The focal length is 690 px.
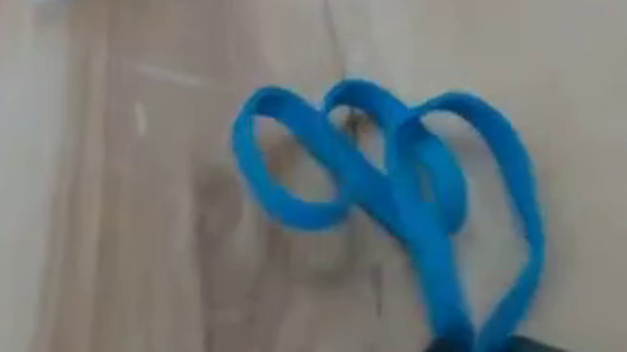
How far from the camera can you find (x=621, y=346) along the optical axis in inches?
3.37

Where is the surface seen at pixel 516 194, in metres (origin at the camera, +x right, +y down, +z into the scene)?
(0.031, 0.003, 0.102)

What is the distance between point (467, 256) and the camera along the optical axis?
9.9 cm

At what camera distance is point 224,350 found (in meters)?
0.095

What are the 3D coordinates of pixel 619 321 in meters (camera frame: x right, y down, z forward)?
(0.042, 0.020, 0.087)

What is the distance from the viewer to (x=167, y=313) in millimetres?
100

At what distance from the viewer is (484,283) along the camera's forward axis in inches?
3.77

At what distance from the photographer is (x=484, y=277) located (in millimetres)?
96

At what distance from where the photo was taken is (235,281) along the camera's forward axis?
0.338ft

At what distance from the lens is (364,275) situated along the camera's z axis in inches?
3.95

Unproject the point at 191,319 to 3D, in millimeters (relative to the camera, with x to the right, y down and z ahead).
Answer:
(-17, 21, 99)

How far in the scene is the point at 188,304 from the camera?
101 mm
